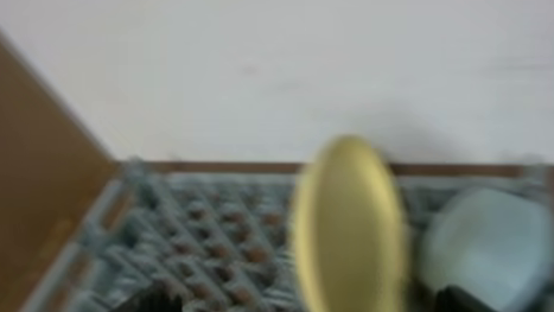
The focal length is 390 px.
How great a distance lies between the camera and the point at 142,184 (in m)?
0.530

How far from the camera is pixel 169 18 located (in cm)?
44.9

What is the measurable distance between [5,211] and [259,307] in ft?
1.275

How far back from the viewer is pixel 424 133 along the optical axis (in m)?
0.463

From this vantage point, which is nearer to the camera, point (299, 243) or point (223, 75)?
point (299, 243)

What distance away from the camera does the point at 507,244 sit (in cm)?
26.7

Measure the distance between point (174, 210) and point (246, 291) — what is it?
0.544 ft

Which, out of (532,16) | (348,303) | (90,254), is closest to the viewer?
(348,303)

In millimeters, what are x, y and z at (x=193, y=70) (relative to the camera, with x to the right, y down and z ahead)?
(-103, -107, 495)

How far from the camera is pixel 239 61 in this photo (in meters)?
0.465

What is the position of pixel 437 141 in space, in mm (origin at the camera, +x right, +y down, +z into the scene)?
(198, -17, 467)

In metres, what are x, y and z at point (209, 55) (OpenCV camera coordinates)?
(-0.080, -0.120, 0.470)

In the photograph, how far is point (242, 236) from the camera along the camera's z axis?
1.604ft

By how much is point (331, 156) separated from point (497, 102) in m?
0.230

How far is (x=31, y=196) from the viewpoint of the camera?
57.6cm

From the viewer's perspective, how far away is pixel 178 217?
1.730 ft

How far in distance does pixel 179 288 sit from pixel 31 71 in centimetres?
38.4

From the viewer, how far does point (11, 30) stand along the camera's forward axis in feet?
1.745

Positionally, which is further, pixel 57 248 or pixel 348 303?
pixel 57 248

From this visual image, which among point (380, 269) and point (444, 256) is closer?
point (444, 256)

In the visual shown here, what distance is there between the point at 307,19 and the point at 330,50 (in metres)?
0.041

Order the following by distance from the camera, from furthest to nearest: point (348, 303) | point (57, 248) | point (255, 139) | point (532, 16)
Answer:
point (57, 248) → point (255, 139) → point (532, 16) → point (348, 303)

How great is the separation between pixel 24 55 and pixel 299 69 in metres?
0.397
